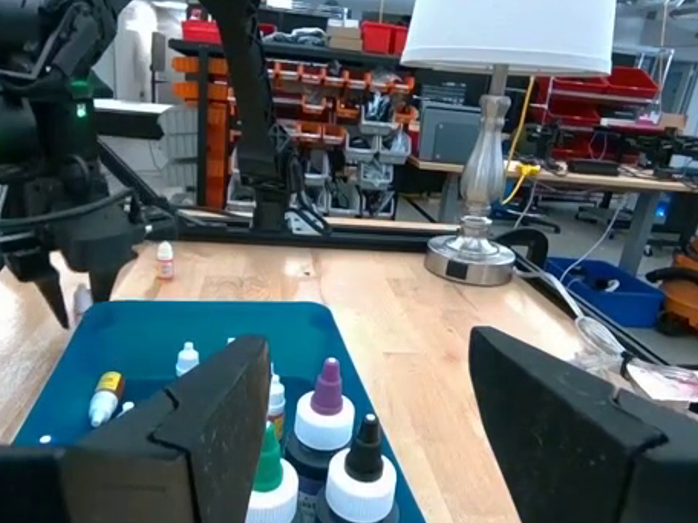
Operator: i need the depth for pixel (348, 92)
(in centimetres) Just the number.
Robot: 222.0
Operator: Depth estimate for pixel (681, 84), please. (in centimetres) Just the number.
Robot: 443.5
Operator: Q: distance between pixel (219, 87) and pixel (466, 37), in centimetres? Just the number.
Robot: 230.7
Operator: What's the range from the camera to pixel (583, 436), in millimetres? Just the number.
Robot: 69
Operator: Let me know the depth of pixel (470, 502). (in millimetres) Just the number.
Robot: 317
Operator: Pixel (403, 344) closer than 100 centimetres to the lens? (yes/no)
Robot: yes
